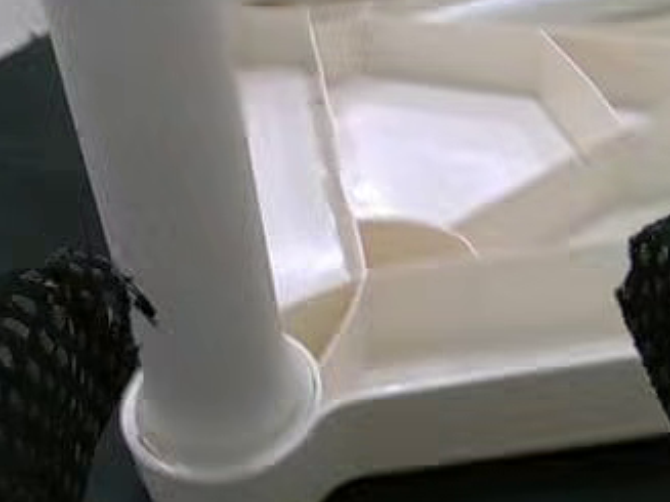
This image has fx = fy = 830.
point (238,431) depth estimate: 18.5 cm
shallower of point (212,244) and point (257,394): point (212,244)
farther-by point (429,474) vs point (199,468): 3.5 cm
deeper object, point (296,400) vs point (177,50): point (296,400)
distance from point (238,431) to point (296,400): 1.6 cm
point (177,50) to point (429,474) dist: 13.5 cm
